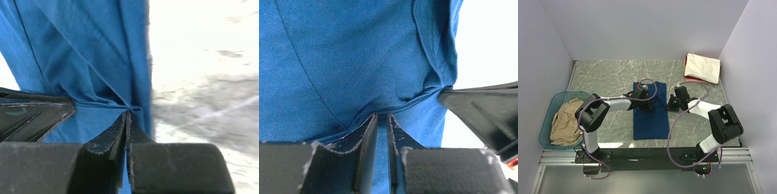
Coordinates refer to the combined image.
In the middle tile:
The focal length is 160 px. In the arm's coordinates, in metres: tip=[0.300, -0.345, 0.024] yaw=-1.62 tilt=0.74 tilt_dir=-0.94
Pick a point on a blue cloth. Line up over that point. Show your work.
Blue cloth: at (360, 60)
Where the gripper would land: (381, 116)
Gap right in the image ≈ -0.017 m
Gap up in the image ≈ 0.054 m
Image right, in the arm's axes = (cos(yaw), sin(yaw)) = (cos(-1.62), sin(-1.62)) = (-0.049, -0.999)
Image up, in the arm's axes = (-sin(yaw), cos(yaw)) = (0.999, -0.049)
Move = gap right · image right + gap up · image up = -0.017 · (-0.049, -0.999) + 0.054 · (0.999, -0.049) = (0.055, 0.014) m
New position = tip + move = (0.300, -0.345) + (0.055, 0.014) = (0.355, -0.331) m
Distance to move = √(0.055² + 0.014²) = 0.057 m
Already lined up (within 0.02 m)? 0.057 ≥ 0.02, so no
